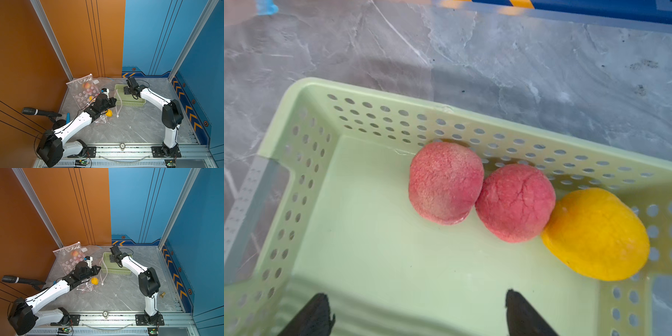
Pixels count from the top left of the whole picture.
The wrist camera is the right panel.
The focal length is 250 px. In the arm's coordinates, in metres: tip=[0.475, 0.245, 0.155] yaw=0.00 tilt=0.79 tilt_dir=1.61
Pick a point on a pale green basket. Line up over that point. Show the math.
Pale green basket: pixel (277, 162)
Where the gripper would land: (425, 277)
Error right in the picture ~ -0.107 m
Error up in the picture ~ 0.077 m
Picture right, in the arm's axes = (cos(yaw), sin(yaw)) = (cos(0.00), sin(0.00)) = (1.000, 0.000)
Picture up, in the arm's axes = (-sin(yaw), cos(yaw)) = (0.000, 1.000)
Move = error right * picture right + error up * picture up = -0.107 * (1.000, 0.000) + 0.077 * (0.000, 1.000) = (-0.107, 0.077) m
New position = tip + move = (0.475, 0.245) + (-0.107, 0.077) = (0.368, 0.322) m
Distance to move = sqrt((-0.107)**2 + 0.077**2) = 0.132 m
Already lined up (within 0.02 m)? 0.132 >= 0.02, so no
